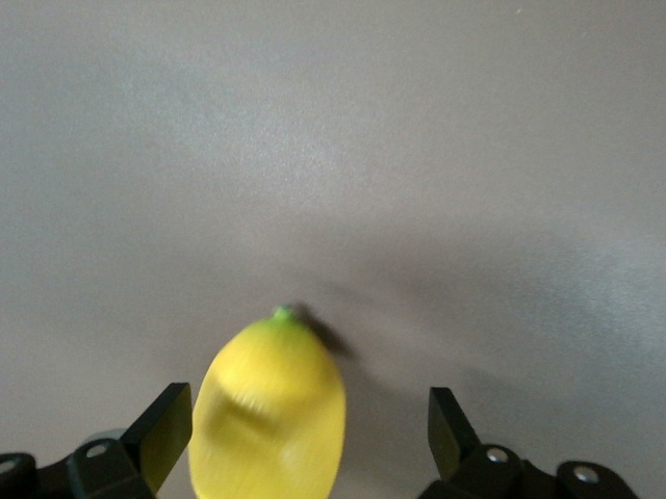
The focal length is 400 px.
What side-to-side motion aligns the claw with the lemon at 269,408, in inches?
left: 0.5 inches
